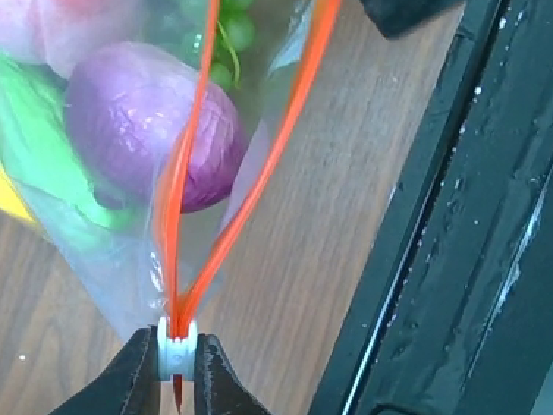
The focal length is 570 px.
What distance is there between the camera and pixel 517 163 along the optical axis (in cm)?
37.8

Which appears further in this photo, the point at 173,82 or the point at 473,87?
the point at 473,87

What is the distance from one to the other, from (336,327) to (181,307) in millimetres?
256

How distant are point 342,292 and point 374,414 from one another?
0.086 meters

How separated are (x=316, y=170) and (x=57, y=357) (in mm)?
210

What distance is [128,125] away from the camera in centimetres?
20.3

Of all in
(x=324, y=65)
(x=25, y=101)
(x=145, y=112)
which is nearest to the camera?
(x=145, y=112)

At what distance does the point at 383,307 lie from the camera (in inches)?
15.02

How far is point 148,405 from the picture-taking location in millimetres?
110

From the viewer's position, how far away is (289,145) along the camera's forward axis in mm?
368

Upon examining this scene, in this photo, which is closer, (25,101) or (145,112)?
(145,112)

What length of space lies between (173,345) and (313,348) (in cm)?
25.8

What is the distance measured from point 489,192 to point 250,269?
0.158 m

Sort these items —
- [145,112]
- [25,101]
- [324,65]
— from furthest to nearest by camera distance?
[324,65] → [25,101] → [145,112]

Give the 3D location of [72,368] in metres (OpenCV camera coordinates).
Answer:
(-0.136, 0.108, 0.364)

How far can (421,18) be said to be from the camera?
13.7cm

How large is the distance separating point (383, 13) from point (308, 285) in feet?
0.849

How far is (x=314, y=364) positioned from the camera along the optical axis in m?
0.380

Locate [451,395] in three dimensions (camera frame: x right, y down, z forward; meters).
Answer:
(0.115, 0.124, 0.384)

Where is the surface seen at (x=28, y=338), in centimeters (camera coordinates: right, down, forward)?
(-16.5, 8.7, 36.0)

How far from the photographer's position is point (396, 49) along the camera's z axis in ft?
1.214

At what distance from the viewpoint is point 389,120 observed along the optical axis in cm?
37.3

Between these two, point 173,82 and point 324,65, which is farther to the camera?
point 324,65
